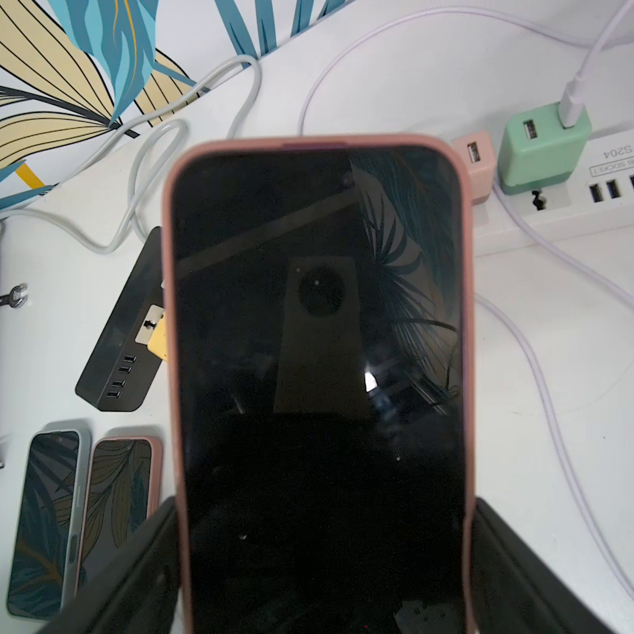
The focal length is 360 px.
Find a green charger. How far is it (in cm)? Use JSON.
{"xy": [540, 146], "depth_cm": 20.1}
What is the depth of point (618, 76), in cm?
27.1
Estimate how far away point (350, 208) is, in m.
0.08
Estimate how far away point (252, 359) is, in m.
0.08
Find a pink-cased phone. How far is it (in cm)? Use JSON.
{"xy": [290, 143], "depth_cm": 8.1}
